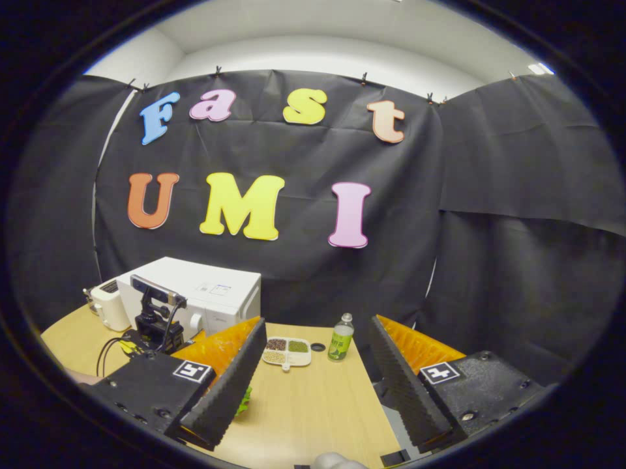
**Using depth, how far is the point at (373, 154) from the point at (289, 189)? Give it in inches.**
16.9 in

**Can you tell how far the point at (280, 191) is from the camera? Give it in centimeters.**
85.5 cm

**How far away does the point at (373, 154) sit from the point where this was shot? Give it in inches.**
34.1 in

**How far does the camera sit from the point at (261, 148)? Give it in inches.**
32.6 in

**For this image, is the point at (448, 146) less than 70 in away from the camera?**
Yes

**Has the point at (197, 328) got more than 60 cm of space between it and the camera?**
No

